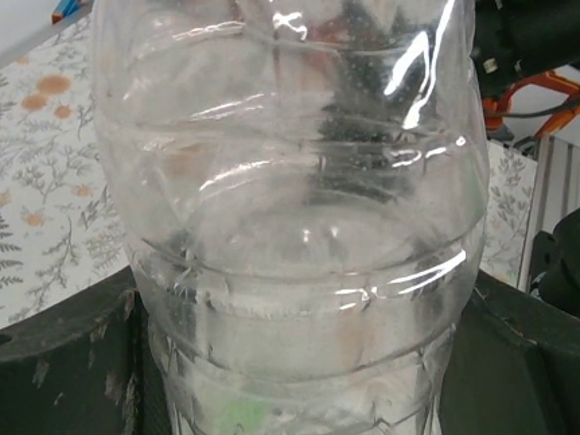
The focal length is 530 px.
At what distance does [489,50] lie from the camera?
0.915 feet

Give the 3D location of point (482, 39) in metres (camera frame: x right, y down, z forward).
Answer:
(0.105, -0.097, 0.278)

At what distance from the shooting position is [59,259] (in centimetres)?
53.3

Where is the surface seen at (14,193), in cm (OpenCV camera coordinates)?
(-29.7, -2.7, 57.2)

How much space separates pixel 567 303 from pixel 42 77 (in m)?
0.690

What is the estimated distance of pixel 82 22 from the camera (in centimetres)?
77.8

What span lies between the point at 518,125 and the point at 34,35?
2.448 feet

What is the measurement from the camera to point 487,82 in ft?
0.951

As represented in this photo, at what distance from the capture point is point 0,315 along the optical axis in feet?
1.606

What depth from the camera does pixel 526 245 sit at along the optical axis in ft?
2.136

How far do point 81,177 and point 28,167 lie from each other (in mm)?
59

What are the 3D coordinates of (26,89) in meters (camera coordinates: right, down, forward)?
(-0.338, -0.164, 0.669)

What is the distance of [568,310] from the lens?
0.555 meters

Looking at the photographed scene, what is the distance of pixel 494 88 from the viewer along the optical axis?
0.293 meters

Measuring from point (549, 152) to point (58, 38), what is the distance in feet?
2.427

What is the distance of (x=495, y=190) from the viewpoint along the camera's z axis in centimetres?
70.1

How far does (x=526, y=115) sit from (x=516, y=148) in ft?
0.179
